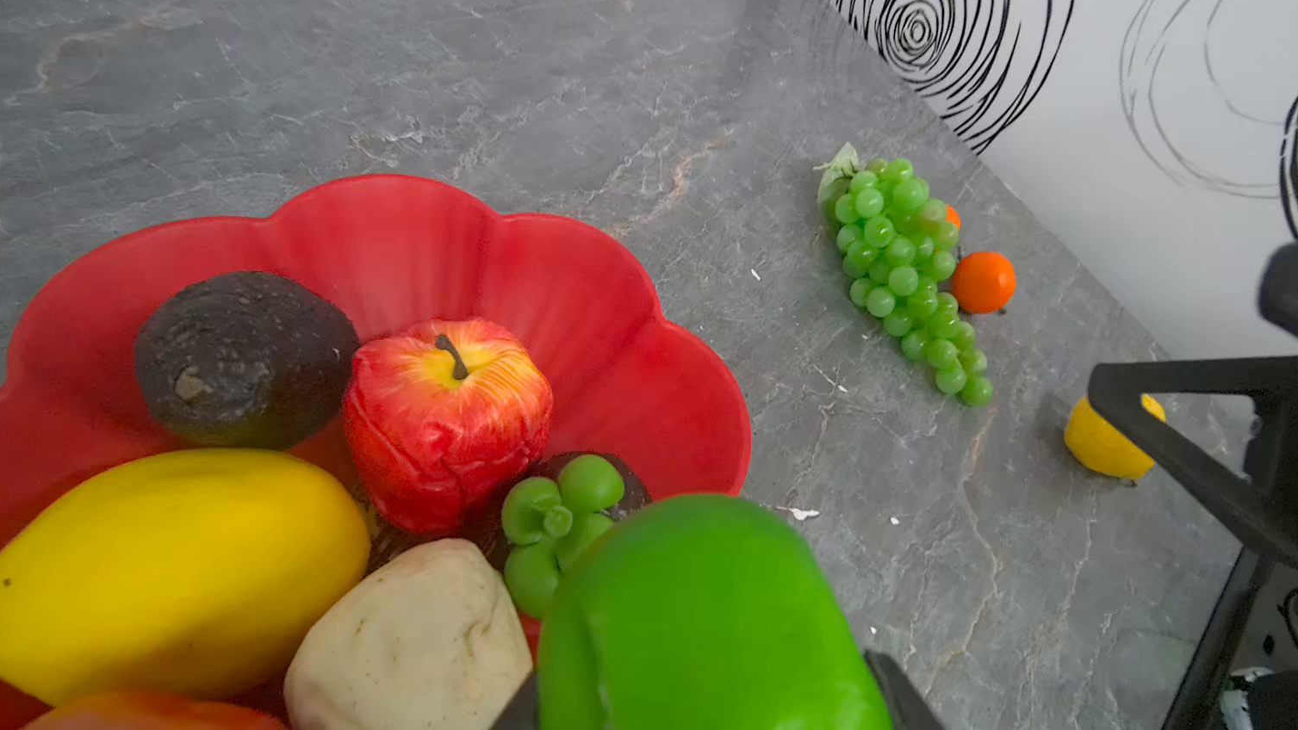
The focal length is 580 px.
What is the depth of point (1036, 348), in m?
0.44
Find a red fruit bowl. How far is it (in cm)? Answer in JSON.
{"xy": [434, 244], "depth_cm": 26.4}
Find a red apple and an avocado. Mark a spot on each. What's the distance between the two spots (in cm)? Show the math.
Red apple: at (447, 415), depth ≈ 18.9 cm
Avocado: at (243, 356), depth ≈ 17.1 cm
Offset across the image ≈ 5.6 cm
Depth offset = 18.9 - 17.1 = 1.8 cm
Straight-line distance = √(offset across the image² + depth offset²) = √(5.6² + 1.8²) = 5.9 cm
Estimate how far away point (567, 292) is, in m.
0.28
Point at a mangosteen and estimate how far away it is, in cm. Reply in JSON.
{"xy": [563, 514], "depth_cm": 19.1}
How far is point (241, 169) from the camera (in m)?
0.29
